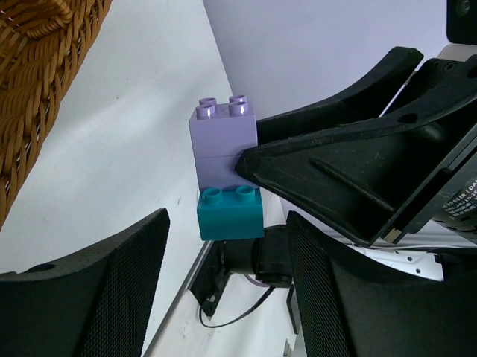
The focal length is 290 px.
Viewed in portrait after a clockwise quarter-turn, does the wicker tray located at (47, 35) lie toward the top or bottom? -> Top.
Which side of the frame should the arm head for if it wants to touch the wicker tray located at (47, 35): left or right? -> Left.
